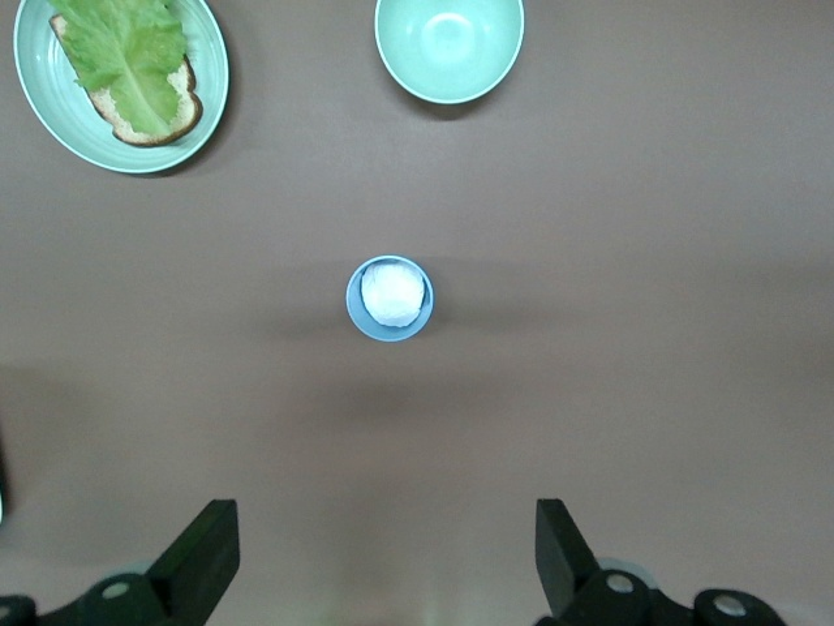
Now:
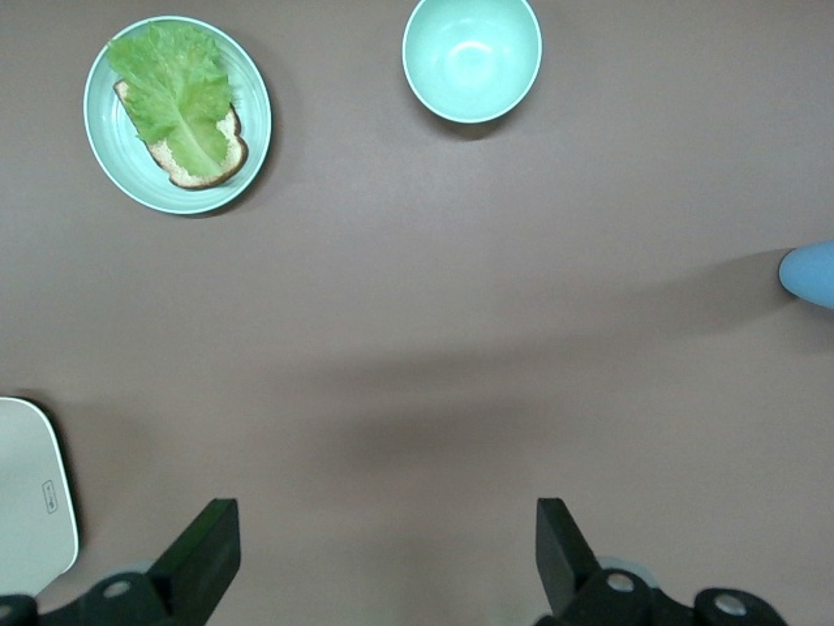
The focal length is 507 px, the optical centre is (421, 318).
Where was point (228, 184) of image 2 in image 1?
[179, 144]
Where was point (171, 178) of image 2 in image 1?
[114, 131]
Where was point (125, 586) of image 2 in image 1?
on the gripper
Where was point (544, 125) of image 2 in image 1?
[520, 112]
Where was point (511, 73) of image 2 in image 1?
[490, 53]
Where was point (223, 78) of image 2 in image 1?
[176, 26]
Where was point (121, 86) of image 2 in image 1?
[59, 22]
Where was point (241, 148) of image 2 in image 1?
[195, 105]
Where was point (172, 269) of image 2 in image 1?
[114, 231]
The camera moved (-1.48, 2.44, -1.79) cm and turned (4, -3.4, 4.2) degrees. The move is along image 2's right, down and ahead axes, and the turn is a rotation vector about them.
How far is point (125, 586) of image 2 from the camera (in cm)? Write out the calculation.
Same point in image 1: it moves with the camera, so can't triangulate
Depth ~ 10.5 cm
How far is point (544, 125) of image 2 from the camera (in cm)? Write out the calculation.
Same point in image 1: (520, 112)
Lens distortion: small
With the camera's turn undone = (520, 112) rotated by (-4, 3.4, -4.2) degrees = (535, 142)
Parallax in y = 142 - 125 = 17 px
Pixels from centre = 142 - 318 = -176 px
Depth = (focal length * move down - pixels from centre * move ahead) / parallax = (507 * 2.44 - (-176) * (-1.79)) / 17 = (1237.08 - 315.04) / 17 = 922.04 / 17 = 54.2 cm
